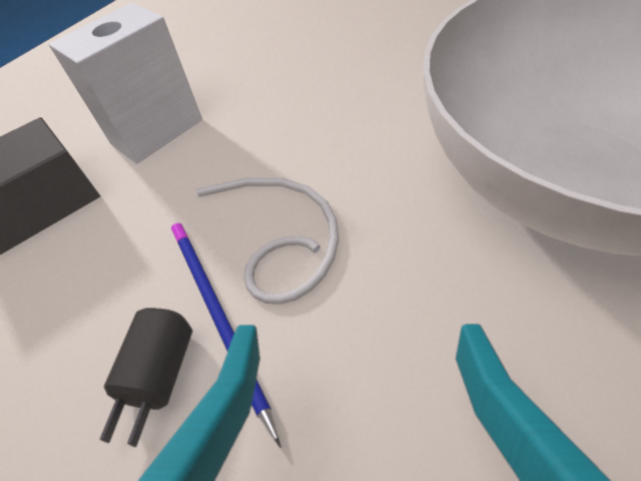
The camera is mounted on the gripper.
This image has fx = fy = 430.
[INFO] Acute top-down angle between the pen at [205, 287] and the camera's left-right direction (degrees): 60 deg
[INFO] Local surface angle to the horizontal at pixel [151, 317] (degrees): 0 deg
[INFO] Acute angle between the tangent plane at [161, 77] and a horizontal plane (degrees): 90 deg
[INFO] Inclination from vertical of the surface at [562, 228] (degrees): 22 deg
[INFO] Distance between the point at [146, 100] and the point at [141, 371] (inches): 7.3 inches
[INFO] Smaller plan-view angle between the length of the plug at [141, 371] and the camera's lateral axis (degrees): 82 deg
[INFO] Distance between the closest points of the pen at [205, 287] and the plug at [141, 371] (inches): 0.4 inches
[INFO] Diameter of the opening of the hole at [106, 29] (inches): 0.7 inches
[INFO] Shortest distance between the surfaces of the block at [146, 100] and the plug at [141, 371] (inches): 5.4 inches
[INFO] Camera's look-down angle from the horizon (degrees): 53 deg
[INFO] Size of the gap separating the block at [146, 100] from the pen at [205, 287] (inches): 3.0 inches
